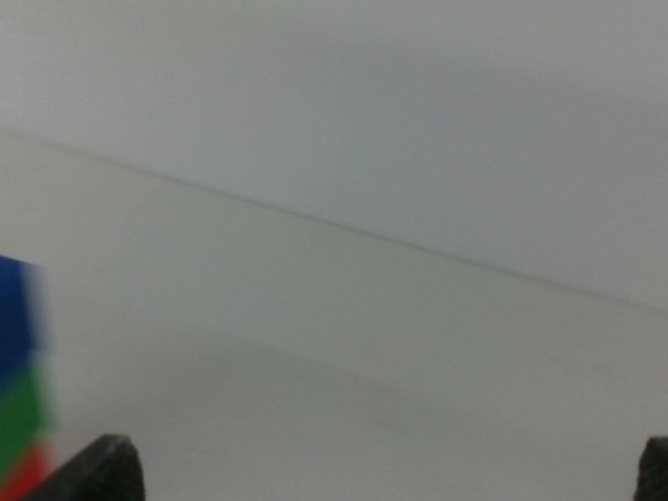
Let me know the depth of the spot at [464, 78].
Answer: I'd say 58.6 cm.
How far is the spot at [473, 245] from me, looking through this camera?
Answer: Somewhere near 66.1 cm.
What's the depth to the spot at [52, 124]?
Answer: I'd say 75.0 cm.
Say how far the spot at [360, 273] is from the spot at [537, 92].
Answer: Around 18.6 cm, point to point.
